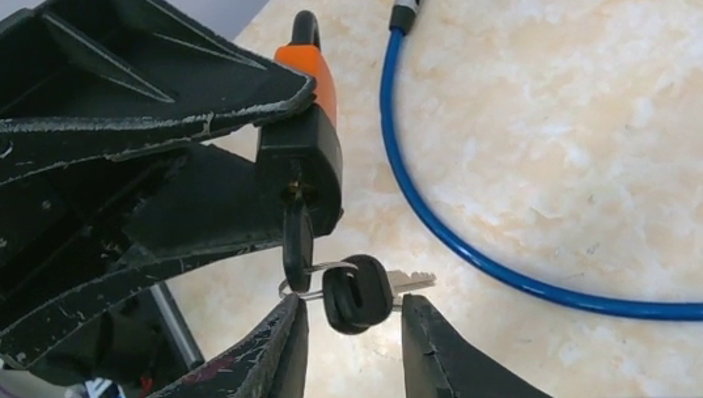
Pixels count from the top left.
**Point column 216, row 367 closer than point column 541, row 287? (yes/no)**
yes

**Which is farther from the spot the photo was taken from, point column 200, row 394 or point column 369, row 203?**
point column 369, row 203

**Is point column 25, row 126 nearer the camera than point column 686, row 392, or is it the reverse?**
point column 25, row 126

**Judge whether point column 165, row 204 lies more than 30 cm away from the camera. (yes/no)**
no

